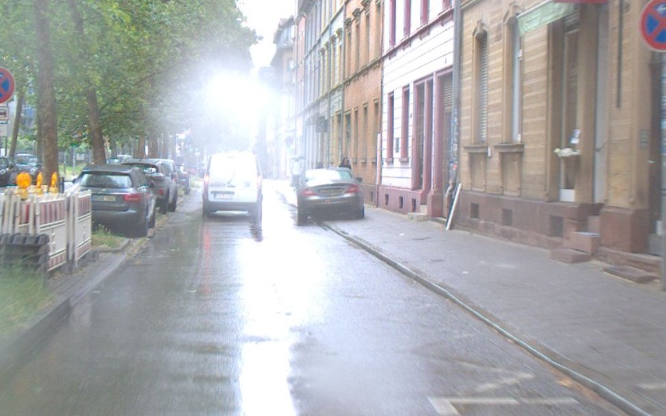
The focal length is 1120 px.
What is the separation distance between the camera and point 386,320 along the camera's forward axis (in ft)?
36.9

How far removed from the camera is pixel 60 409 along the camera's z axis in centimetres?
710

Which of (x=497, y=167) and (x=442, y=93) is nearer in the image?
(x=497, y=167)

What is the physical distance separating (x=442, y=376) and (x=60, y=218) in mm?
8634

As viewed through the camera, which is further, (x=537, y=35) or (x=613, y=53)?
(x=537, y=35)

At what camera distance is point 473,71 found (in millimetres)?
23585

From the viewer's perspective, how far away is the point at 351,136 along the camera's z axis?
150 ft

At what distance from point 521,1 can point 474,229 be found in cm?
472

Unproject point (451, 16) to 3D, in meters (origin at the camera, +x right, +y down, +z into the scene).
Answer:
(2.71, -4.21, 25.93)

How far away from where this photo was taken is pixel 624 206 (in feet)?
48.8

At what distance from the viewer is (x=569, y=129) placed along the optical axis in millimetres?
18038

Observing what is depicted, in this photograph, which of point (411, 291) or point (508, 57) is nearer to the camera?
point (411, 291)

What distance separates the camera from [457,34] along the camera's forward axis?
24.8 metres

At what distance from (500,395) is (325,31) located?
51.5 m

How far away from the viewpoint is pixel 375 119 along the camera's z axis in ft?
128

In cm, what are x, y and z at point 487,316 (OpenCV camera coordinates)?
(157, 105, 1160)

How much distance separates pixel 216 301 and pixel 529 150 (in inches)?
332

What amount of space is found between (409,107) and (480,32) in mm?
9400

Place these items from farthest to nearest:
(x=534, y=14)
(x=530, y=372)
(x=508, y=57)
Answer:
(x=508, y=57) → (x=534, y=14) → (x=530, y=372)

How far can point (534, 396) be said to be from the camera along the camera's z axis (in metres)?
7.80

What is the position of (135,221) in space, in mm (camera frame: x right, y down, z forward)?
(-4123, 272, 23147)

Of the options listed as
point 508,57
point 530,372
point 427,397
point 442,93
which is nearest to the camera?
point 427,397

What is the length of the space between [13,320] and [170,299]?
3561 millimetres
